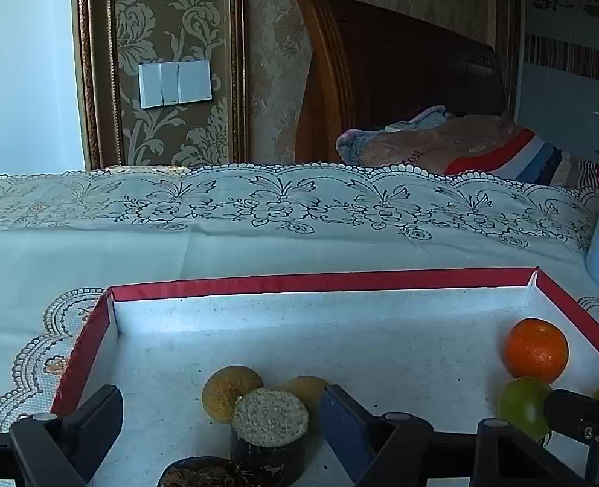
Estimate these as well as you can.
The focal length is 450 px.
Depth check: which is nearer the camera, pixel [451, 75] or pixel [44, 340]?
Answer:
Pixel [44, 340].
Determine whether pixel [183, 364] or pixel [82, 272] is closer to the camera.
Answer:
Pixel [183, 364].
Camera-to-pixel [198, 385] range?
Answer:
About 9.1 in.
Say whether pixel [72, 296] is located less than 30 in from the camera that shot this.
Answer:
Yes.
